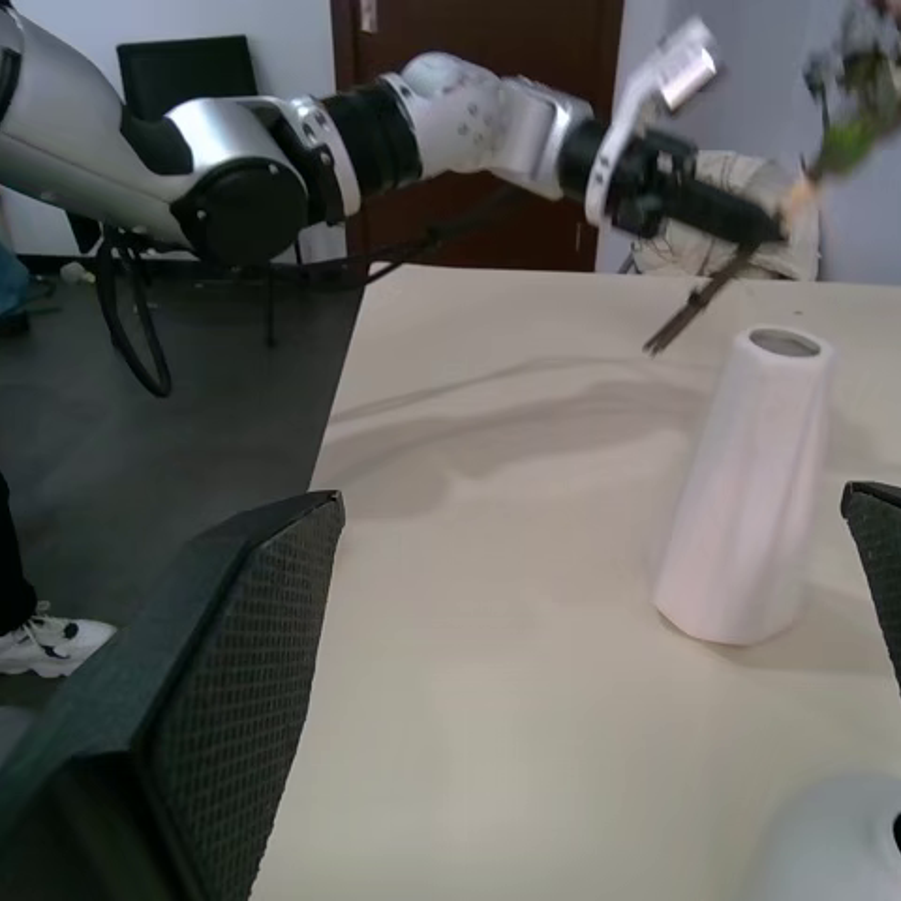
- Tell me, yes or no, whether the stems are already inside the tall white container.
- No, the stems are still held outside it.
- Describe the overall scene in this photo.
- A robot arm reaches over a pale table, holding a bunch of stems near a tall white container with an open top. Dark textured gripper fingers frame the lower left and right edges of the view. A brown door, a dark chair and a grey floor are visible in the background.
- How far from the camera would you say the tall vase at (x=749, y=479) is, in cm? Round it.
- Around 32 centimeters.
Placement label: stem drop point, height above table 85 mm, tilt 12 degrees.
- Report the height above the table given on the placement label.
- 85 mm
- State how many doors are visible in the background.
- There is one door.
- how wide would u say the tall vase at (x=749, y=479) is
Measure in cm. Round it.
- Around 6 centimeters.
